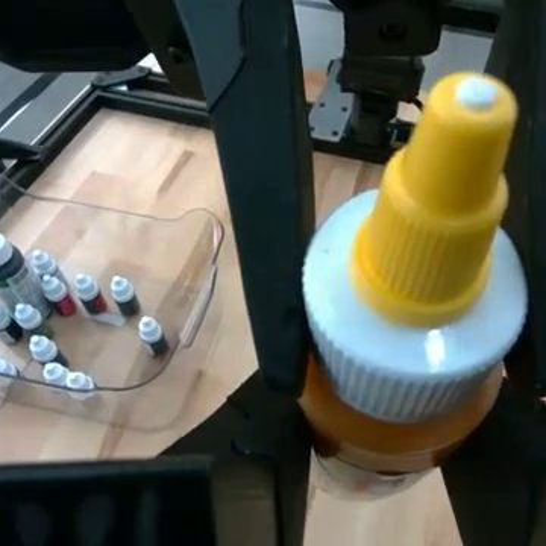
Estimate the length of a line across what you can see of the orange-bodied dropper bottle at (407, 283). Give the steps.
True size: about 2.6 cm
Edge pixels: (303, 281), (525, 286)
Size in pixels = sqrt((525 - 303)^2 + (286 - 281)^2) = 222 px
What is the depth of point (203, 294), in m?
0.490
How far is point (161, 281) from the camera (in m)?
0.496
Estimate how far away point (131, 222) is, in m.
0.540
